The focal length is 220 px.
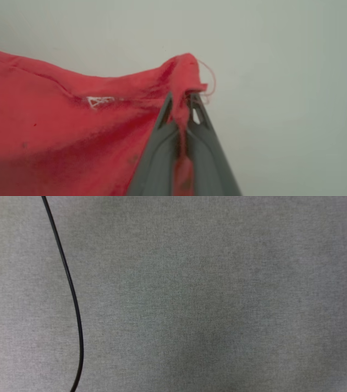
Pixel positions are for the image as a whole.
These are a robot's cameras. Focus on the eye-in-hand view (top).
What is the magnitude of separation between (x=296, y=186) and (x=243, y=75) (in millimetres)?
185

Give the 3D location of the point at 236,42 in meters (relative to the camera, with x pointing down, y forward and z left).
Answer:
(-0.083, 0.320, -0.094)

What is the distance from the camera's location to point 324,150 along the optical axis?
1.027 ft

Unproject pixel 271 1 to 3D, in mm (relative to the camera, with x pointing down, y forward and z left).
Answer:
(-137, 300, -140)

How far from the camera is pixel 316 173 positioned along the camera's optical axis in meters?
0.320

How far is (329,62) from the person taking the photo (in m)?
0.295

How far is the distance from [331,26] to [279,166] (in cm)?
21.4

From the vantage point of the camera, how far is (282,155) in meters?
0.327

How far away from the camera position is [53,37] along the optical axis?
38.7 cm

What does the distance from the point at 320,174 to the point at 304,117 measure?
0.289 feet

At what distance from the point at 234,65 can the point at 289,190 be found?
0.208 meters

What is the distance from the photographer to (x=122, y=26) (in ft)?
1.166

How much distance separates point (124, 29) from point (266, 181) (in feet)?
1.073

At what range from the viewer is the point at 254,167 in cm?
33.7

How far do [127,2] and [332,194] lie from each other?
1.403 ft

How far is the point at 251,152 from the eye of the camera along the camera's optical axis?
33.7 centimetres

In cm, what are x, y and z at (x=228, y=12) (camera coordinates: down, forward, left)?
(-12.6, 31.5, -8.1)

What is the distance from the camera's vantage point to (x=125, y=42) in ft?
1.190
